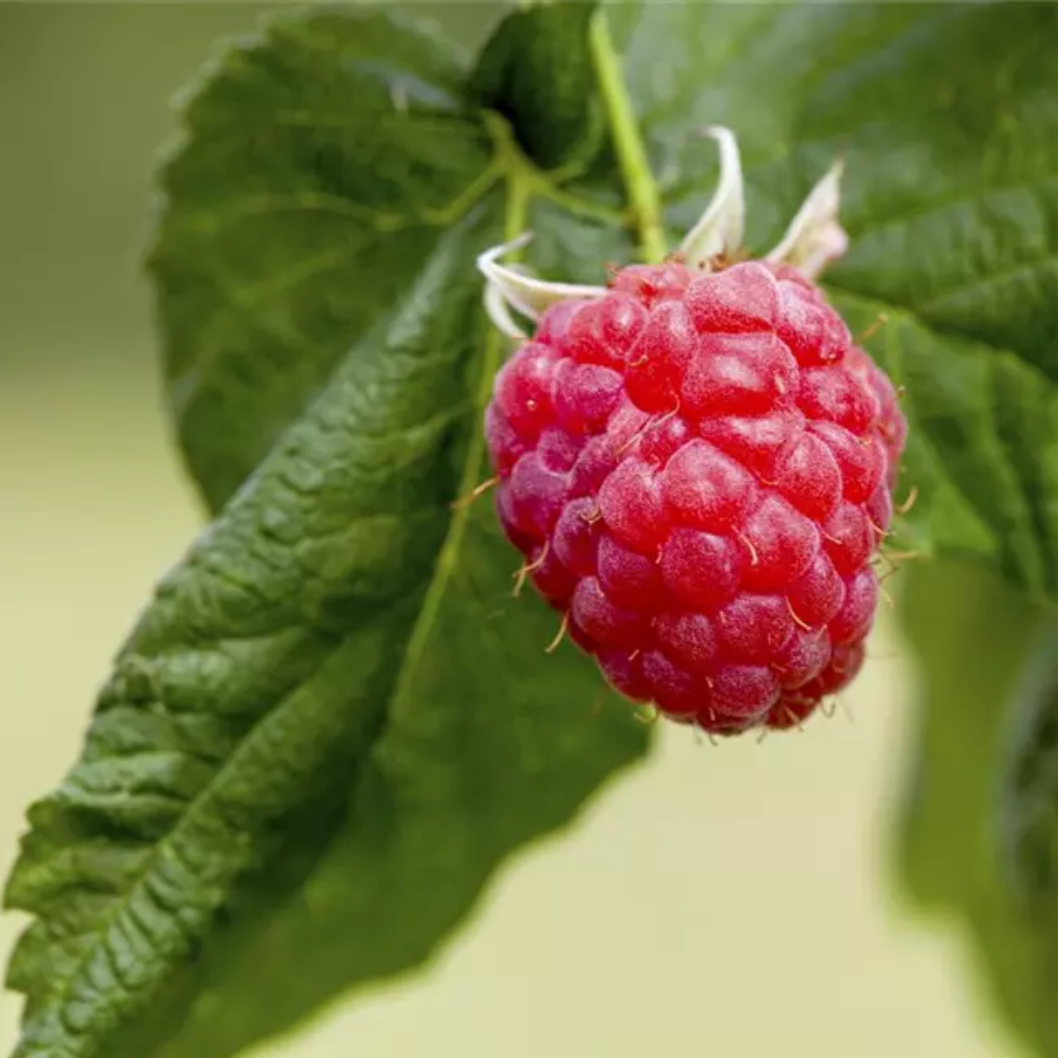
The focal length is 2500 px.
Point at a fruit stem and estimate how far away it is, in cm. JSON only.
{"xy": [627, 142], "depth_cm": 13.5}
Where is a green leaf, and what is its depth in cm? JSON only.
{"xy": [301, 219], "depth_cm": 14.2}
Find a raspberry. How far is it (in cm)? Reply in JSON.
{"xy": [701, 473], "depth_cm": 10.6}
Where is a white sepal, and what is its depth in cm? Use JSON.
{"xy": [721, 207], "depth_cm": 11.7}
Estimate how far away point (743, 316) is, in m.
0.108
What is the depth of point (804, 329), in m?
0.109
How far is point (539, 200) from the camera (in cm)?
13.8
